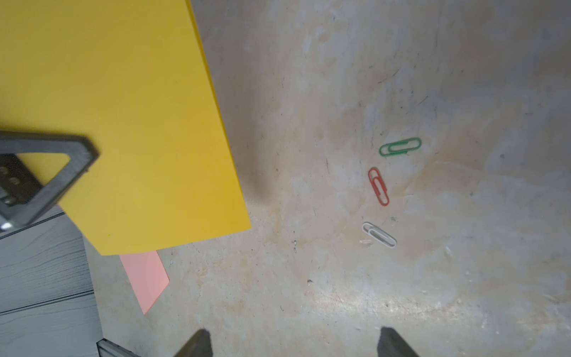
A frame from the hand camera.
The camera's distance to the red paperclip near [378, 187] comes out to 175mm.
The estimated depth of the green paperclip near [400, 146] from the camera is 165mm.
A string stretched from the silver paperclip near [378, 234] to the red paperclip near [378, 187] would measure 34mm.
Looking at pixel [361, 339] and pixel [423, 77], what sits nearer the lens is pixel [423, 77].
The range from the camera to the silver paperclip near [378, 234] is 178mm.
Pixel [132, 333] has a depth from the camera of 498mm.
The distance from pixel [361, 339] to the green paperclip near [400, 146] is 151mm.
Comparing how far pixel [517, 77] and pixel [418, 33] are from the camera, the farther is pixel [418, 33].
